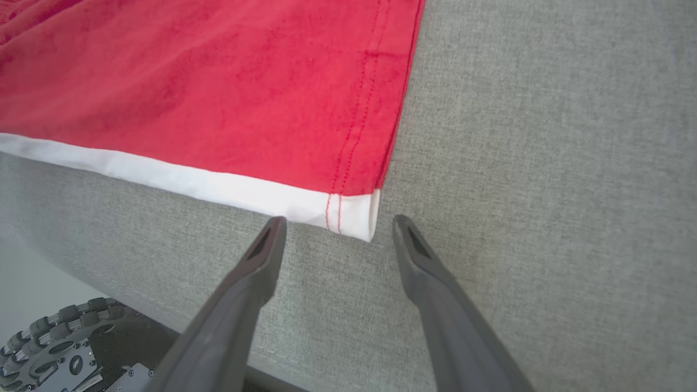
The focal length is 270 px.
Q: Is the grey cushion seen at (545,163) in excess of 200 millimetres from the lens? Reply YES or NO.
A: NO.
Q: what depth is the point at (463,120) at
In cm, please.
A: 10.3 centimetres.
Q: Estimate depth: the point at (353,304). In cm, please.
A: 10.9 centimetres.
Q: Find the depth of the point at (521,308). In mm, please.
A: 94 millimetres.
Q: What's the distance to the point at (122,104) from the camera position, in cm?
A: 13.3 centimetres.
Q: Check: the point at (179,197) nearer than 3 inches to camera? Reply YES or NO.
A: NO.
